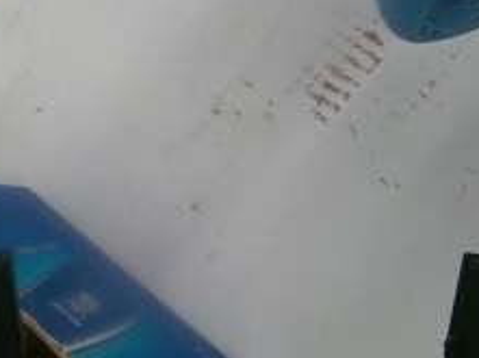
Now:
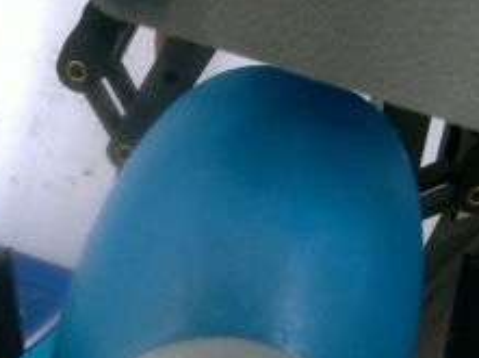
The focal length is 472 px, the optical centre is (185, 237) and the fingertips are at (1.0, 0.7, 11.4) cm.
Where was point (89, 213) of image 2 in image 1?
[179, 243]
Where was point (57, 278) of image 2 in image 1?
[133, 289]
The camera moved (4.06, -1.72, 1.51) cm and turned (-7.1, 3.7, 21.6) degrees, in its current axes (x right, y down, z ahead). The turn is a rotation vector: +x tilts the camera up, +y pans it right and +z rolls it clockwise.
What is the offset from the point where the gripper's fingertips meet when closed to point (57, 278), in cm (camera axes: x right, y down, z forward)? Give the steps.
In image 1: (133, 289)
Lens distortion: small
With the camera's turn undone = (133, 289) rotated by (7.1, -3.7, -21.6) degrees = (115, 253)
Parallax in x = 115 - 57 = 58 px
Pixels from centre = 115 - 185 = -70 px
Depth = (focal length · move right - pixels from centre · move ahead) / parallax = (472 · 4.06 - (-70) · 1.51) / 58 = (1916.32 - (-105.7)) / 58 = 2022.02 / 58 = 34.9 cm
Right of the camera = (x - centre x) · depth / focal length = (57 - 185) · 34.9 / 472 = -9.5 cm
Down from the camera = (y - centre y) · depth / focal length = (278 - 237) · 34.9 / 472 = 3.0 cm
From the fingertips = (right, down, depth) - fingertips = (-9.5, 3.0, 34.9) - (1.0, 0.7, 11.4) = (-10.5, 2.3, 23.5) cm
Between the fingers? no
